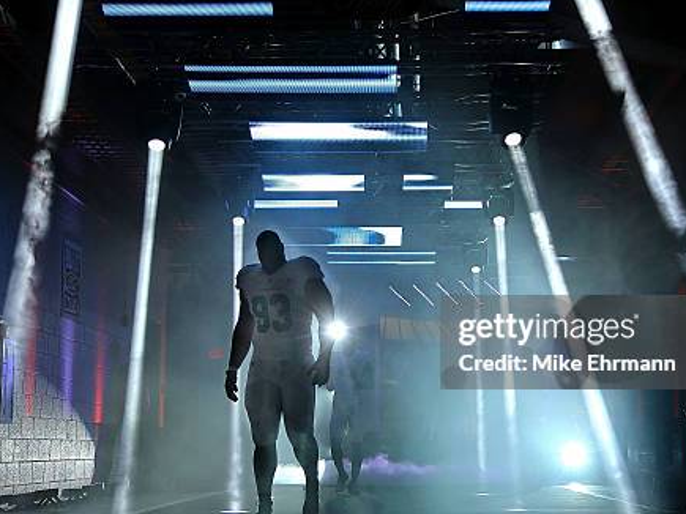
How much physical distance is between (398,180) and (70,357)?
5.15 metres

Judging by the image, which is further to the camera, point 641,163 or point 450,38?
point 641,163

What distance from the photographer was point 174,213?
17545 millimetres

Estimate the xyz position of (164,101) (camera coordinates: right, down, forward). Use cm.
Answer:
(-175, -152, 1204)

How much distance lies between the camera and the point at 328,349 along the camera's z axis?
7.08 metres

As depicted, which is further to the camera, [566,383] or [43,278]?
[566,383]

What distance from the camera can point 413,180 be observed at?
16.5m

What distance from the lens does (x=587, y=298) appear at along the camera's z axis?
65.2 feet

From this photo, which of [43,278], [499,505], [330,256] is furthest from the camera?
[330,256]

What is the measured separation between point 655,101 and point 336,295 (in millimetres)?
11197

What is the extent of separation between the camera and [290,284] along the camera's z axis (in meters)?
7.06

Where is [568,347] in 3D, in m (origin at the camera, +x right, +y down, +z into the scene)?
(3.83, 1.54, 20.87)

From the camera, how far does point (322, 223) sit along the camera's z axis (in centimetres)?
1944

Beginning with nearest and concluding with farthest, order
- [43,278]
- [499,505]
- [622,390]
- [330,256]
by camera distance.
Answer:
[499,505] → [43,278] → [622,390] → [330,256]

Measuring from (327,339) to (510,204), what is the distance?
10015 mm

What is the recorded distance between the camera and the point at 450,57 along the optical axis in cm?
1091

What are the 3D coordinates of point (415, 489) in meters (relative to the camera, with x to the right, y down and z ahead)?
(0.72, 2.31, 12.25)

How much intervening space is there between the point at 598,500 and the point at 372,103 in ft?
15.0

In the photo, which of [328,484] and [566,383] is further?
[566,383]

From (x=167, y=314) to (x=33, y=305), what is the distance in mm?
6240

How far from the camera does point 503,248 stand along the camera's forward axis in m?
19.4

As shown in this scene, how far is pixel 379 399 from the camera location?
77.8 feet

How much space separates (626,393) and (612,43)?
770 centimetres
